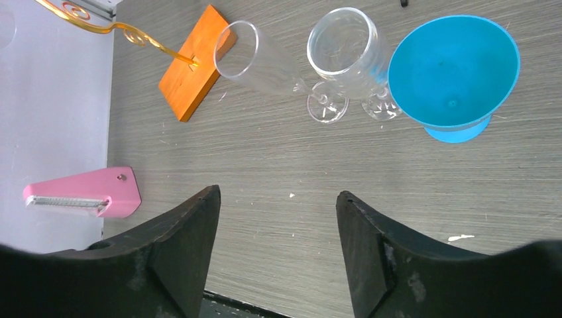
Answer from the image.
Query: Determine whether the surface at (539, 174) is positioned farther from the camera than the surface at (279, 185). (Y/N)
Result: N
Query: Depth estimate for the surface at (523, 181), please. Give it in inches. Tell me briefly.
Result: Somewhere near 12.1 inches.
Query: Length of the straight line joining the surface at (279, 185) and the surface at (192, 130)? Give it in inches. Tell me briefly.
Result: Approximately 9.5 inches.
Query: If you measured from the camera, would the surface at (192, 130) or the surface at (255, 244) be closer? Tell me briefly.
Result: The surface at (255, 244) is closer to the camera.
